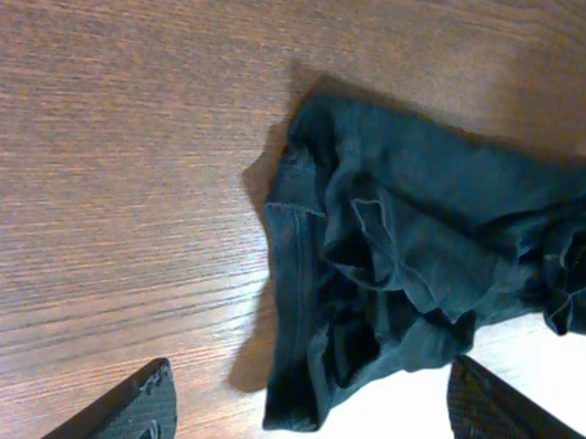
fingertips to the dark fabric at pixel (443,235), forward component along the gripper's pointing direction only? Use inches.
The dark fabric at pixel (443,235): 5.6 in.
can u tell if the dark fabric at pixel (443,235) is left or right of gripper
right
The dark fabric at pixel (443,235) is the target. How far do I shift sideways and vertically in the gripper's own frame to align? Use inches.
It's 2.9 in right and 1.4 in down.
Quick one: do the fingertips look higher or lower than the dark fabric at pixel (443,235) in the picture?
In the picture, the fingertips appear lower than the dark fabric at pixel (443,235).
